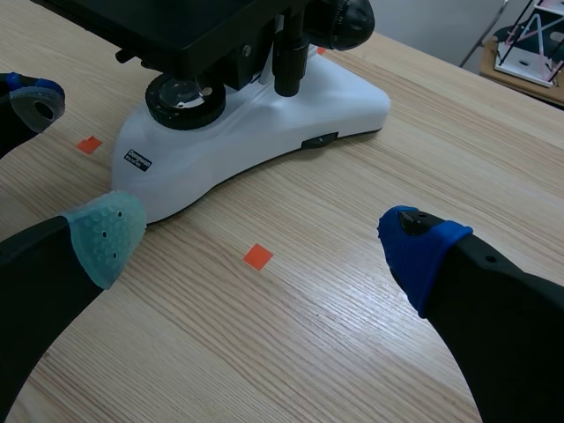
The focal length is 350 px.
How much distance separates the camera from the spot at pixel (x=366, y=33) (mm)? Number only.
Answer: 266
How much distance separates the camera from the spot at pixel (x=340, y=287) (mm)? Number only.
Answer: 297
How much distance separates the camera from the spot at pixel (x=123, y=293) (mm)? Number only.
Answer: 279
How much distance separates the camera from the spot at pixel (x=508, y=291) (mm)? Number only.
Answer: 70
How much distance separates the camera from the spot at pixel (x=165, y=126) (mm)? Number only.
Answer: 281
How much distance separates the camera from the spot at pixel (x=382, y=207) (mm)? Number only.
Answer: 345
